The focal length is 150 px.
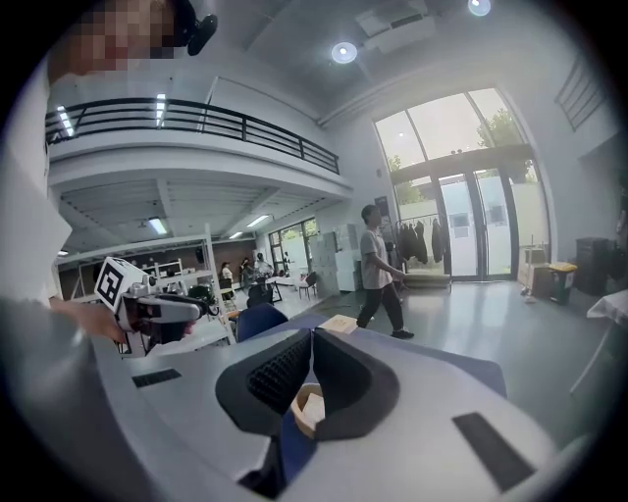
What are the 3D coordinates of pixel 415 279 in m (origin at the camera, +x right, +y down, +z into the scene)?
(2.262, 0.596, 2.911)

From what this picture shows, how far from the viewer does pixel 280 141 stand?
246.0 cm

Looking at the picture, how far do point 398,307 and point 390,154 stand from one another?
3456 millimetres

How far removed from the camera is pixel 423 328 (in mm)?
1568

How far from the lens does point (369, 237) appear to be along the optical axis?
1460 millimetres

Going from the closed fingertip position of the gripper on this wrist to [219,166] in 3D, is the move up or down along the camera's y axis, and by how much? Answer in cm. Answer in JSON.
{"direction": "up", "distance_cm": 115.9}

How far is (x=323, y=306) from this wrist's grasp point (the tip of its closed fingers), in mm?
3341

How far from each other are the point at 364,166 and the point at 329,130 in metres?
1.755

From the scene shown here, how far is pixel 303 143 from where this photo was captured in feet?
9.401

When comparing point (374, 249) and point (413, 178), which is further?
point (413, 178)

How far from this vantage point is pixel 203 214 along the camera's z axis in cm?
320.1

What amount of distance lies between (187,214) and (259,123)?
2657 millimetres

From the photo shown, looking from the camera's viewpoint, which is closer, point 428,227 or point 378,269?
point 378,269

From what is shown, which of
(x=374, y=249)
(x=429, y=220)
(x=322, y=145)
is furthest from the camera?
(x=322, y=145)

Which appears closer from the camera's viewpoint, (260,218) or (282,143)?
(282,143)

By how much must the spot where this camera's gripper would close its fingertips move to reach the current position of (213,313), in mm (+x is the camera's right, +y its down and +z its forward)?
(-1099, 603, 1259)

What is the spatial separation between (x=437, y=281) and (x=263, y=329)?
3.370 metres

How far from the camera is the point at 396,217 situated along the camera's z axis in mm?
2982

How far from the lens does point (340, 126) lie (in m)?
3.418

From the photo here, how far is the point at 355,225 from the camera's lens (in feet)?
11.936

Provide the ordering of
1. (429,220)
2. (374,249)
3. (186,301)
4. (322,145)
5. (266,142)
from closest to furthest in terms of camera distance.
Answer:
(186,301)
(374,249)
(266,142)
(429,220)
(322,145)

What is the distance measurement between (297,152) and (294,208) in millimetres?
1926

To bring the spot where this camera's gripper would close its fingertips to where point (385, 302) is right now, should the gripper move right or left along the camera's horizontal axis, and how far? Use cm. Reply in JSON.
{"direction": "right", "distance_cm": 83.8}

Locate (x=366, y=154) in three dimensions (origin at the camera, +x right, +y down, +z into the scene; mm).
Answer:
(1284, -2456, 3147)

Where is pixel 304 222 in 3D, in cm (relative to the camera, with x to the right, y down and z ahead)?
(-34.1, -107.4, 497.8)

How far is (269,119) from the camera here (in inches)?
90.41

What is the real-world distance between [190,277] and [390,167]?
169.51 inches
